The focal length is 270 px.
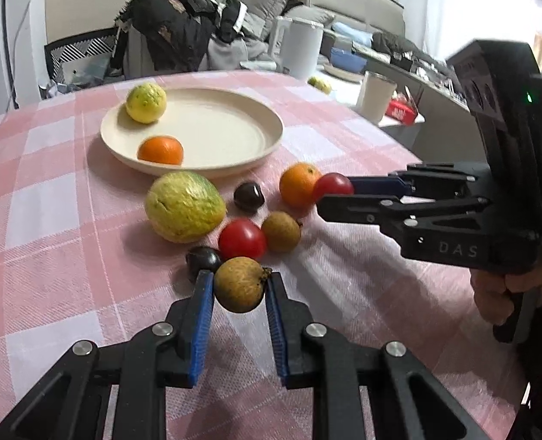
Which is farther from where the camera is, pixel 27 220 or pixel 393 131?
pixel 393 131

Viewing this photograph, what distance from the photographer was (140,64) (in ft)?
2.94

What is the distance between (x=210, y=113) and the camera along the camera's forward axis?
1.042ft

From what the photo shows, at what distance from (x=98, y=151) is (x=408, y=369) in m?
0.31

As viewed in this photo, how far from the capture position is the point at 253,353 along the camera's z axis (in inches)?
5.49

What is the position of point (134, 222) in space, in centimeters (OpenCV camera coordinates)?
(-10.4, 0.2, 18.4)

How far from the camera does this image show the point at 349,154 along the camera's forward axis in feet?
1.05

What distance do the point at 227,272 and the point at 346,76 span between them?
114.3 centimetres

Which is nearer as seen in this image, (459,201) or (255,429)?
(255,429)

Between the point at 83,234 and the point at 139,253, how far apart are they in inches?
2.03

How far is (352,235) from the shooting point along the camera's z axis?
0.22 meters

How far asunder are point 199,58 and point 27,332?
1181 mm

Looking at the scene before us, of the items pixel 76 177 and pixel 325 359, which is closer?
pixel 325 359

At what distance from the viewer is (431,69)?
108.8 centimetres

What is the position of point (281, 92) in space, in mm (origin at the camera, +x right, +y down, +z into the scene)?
(23, -227, 437)

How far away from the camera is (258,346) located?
0.14 metres

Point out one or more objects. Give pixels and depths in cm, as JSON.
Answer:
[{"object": "brown longan", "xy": [241, 289], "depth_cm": 11.4}]

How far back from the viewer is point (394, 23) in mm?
2331
